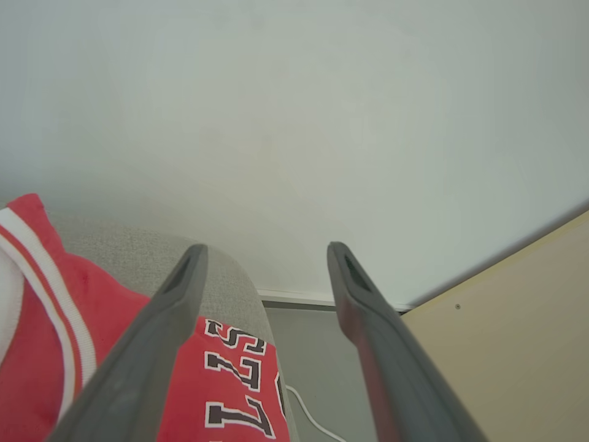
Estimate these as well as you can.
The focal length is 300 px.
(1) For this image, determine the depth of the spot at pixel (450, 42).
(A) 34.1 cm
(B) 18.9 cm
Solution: (A)
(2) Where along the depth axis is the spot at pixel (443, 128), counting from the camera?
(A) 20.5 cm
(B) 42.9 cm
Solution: (B)
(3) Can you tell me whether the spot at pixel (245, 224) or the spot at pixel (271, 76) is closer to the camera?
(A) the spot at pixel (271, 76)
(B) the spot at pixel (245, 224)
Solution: (A)
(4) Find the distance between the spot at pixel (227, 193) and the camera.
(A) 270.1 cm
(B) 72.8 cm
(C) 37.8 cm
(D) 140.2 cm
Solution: (C)
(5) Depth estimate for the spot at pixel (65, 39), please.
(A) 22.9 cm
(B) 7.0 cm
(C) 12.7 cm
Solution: (A)
